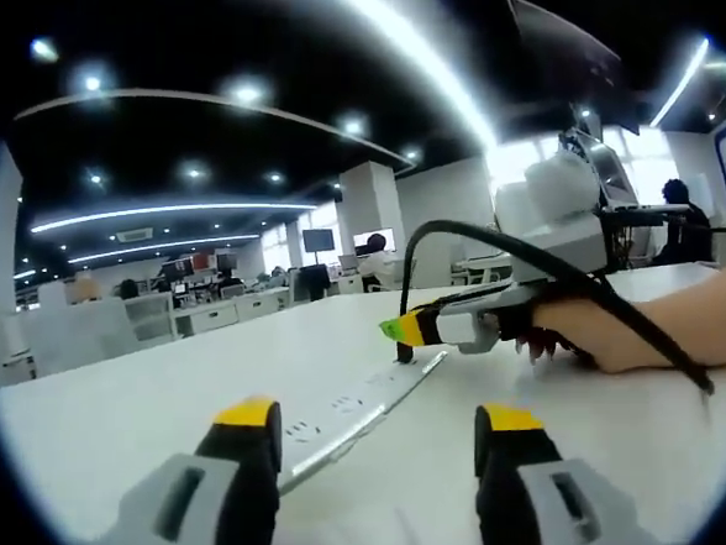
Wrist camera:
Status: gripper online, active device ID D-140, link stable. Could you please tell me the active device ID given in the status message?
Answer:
D-140
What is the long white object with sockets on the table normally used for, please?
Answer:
Supplying power to several plugs
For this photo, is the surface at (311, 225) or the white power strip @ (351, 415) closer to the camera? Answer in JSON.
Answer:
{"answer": "white power strip @ (351, 415)"}
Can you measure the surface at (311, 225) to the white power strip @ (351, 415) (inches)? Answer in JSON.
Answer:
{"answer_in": 255.3}
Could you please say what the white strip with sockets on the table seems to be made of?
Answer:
It seems to be made mostly of plastic.
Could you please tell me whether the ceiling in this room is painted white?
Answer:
No, the ceiling is black.
